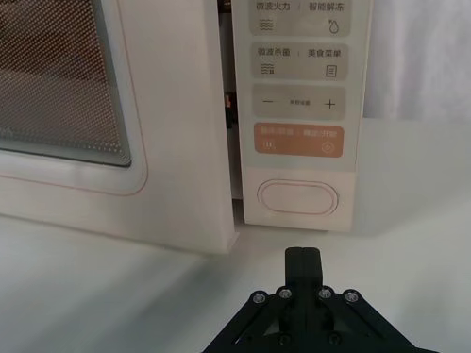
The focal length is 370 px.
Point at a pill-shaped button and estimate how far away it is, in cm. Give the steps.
Position in the image: (298, 198)
Edge pixels: (257, 194), (337, 200)
Apparent span = sqrt((337 - 257)**2 + (200 - 194)**2) = 80 px
True span ~ 5.7 cm
Distance = focal length * true span / apparent span = 370 * 5.7 / 80 = 26.4 cm
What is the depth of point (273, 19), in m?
0.213
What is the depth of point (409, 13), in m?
0.498
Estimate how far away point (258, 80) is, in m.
0.230
